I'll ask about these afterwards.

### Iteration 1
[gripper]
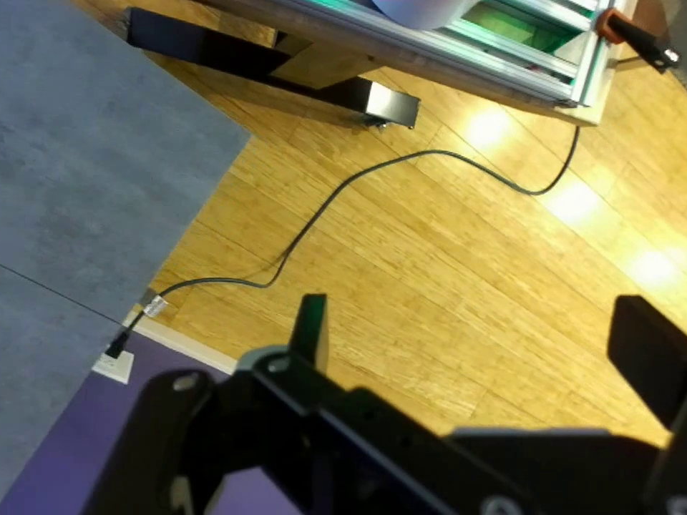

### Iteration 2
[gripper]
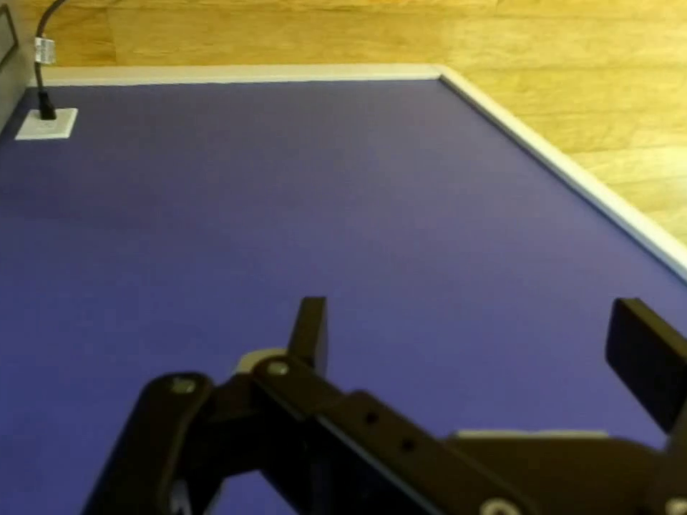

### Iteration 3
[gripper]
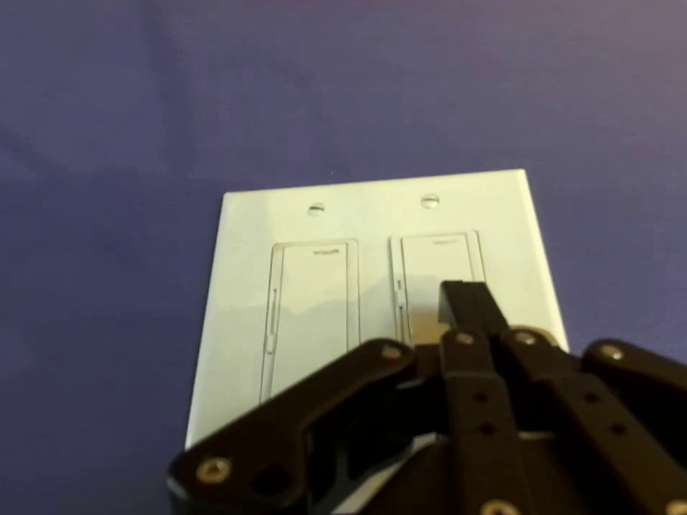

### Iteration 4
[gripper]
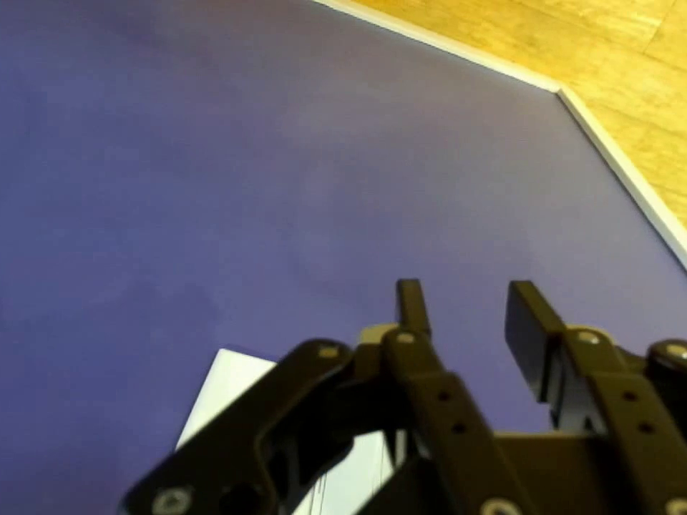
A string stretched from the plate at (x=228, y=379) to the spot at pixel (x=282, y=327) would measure 5 cm.
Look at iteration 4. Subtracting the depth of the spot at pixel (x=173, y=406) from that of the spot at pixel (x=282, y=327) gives 6 cm.
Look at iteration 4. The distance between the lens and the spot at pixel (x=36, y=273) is 32 cm.
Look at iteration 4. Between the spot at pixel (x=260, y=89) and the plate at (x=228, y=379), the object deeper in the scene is the spot at pixel (x=260, y=89).
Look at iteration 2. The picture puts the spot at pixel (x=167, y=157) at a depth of 90 cm.
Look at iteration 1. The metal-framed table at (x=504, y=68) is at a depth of 60 cm.
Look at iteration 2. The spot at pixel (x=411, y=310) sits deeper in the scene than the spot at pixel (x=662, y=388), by 47 cm.
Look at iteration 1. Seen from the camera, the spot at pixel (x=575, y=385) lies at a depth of 195 cm.
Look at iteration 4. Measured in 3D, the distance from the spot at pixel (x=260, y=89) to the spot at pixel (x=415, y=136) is 21 cm.
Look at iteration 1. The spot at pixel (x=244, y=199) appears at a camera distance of 142 cm.
